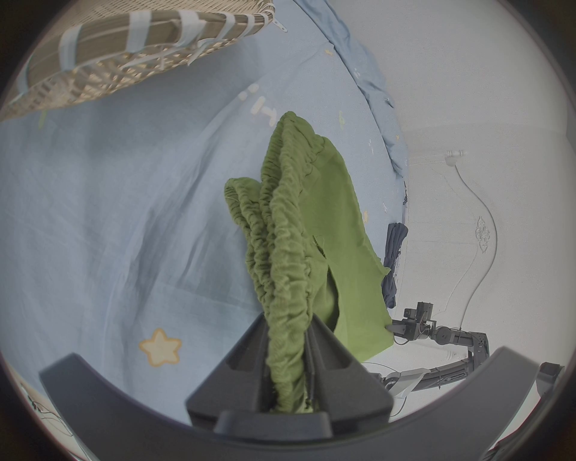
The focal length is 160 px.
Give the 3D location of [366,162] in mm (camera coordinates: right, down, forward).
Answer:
(214, -185, 375)

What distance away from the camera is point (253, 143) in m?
0.136

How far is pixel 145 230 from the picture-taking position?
0.267ft

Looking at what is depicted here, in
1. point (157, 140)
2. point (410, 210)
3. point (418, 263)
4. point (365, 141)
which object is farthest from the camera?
point (410, 210)

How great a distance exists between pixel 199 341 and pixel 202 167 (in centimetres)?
14.5

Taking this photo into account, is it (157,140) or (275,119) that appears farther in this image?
(275,119)

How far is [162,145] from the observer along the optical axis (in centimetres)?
8.4

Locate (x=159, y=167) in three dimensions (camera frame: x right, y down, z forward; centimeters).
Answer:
(-9.0, -4.4, 8.5)

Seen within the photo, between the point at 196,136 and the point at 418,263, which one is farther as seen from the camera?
the point at 418,263

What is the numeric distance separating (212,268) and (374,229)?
17.24 inches

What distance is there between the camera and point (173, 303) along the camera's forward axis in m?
0.094

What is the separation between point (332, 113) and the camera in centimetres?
24.9

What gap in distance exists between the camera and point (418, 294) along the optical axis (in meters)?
0.694

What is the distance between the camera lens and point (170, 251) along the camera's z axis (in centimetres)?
9.4

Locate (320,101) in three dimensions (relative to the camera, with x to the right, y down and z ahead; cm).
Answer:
(5.8, -22.7, 22.1)

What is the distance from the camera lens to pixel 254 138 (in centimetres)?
13.7

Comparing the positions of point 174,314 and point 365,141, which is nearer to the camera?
point 174,314

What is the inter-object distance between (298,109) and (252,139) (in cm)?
10.4

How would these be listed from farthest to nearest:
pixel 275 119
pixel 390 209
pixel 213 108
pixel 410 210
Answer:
pixel 410 210 > pixel 390 209 > pixel 275 119 > pixel 213 108

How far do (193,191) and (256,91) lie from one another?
130 mm

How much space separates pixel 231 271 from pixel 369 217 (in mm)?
372

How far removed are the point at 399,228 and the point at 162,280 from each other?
82.5cm

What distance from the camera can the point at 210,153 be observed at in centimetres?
11.0
